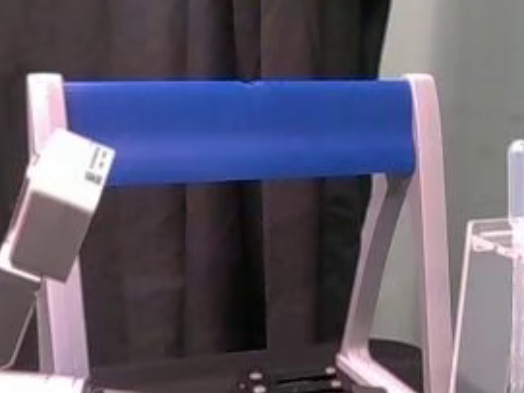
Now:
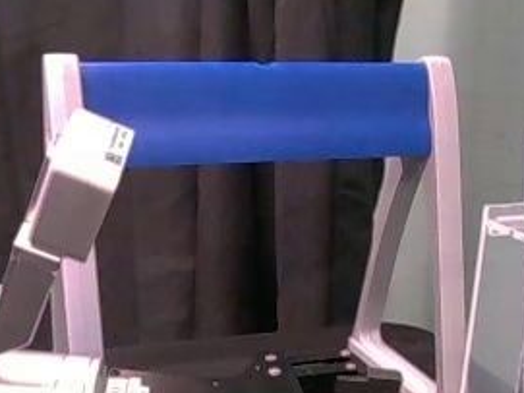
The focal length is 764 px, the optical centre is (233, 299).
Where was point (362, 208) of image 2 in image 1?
[350, 224]
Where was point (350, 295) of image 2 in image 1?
[339, 311]
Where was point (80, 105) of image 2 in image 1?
[63, 125]
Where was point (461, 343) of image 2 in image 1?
[448, 359]
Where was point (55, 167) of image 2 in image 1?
[34, 187]
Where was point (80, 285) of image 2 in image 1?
[64, 304]
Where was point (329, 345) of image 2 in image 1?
[317, 362]
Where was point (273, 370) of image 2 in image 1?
[258, 389]
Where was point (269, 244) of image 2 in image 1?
[258, 262]
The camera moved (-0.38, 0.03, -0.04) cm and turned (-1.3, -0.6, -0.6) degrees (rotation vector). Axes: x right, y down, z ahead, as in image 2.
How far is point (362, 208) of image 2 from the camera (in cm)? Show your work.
Same point in image 1: (350, 224)
Lens distortion: small
Corrected for the turn = (350, 224) rotated by (1.3, 0.6, 0.6) degrees = (359, 208)
Disparity in x = 359 - 362 = -3 px, too small to triangulate
Estimated depth ≈ 90.3 cm
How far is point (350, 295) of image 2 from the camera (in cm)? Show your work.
Same point in image 1: (339, 311)
Lens distortion: small
Corrected for the turn = (339, 311) rotated by (1.3, 0.6, 0.6) degrees = (347, 295)
Disparity in x = 347 - 350 = -3 px, too small to triangulate
Estimated depth ≈ 92.9 cm
